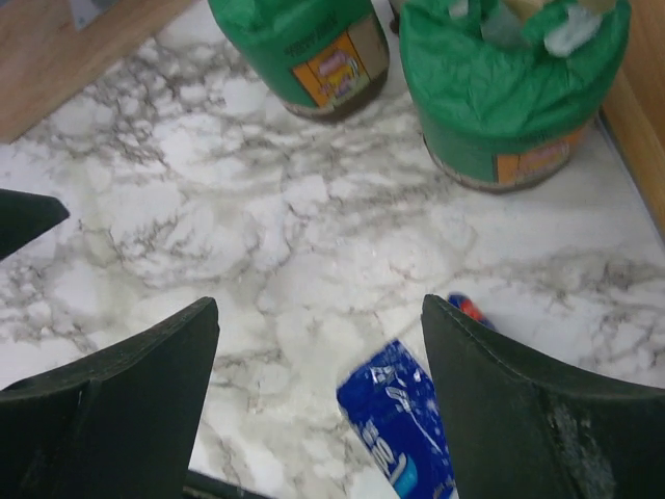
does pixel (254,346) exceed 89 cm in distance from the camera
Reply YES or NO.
NO

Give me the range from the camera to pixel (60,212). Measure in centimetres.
22.5 cm

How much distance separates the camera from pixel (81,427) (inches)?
2.7 in

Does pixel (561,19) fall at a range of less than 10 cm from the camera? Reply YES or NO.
NO

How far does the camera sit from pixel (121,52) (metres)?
0.486 m

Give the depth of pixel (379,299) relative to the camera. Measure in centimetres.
32.5 cm

